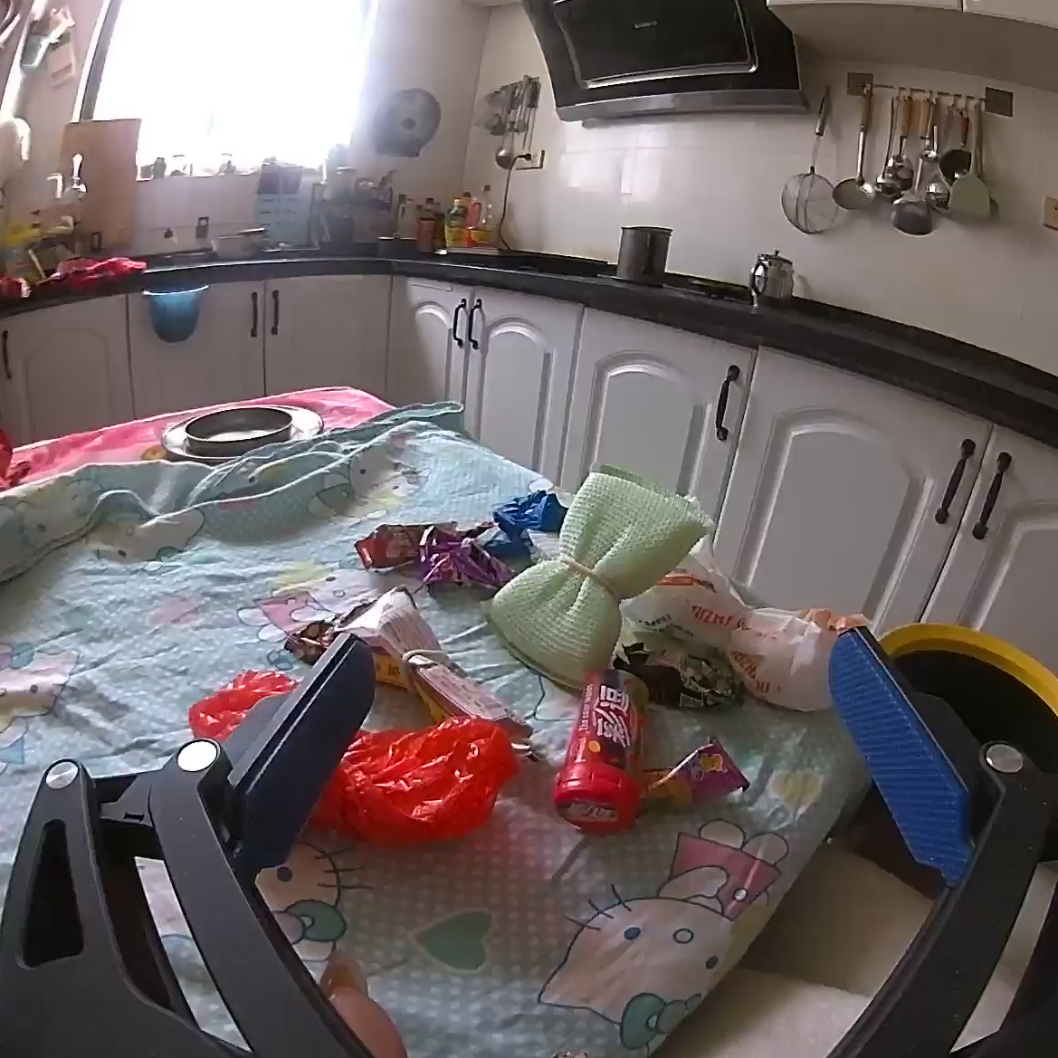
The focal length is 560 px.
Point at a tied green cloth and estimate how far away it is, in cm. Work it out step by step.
Pixel: (628, 529)
Edge pixels: (526, 663), (662, 488)
Size in the image = √((662 − 526)² + (663 − 488)²) = 222 px
Physical size ≈ 13.2 cm
Distance from the camera = focal length × physical size / size in the image = 560 × 13.2 / 222 = 33.3 cm
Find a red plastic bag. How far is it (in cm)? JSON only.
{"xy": [402, 786], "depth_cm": 17.3}
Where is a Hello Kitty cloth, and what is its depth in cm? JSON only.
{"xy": [522, 941], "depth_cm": 15.6}
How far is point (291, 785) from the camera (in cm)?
6.9
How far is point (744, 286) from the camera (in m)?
1.410
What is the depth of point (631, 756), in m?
0.218
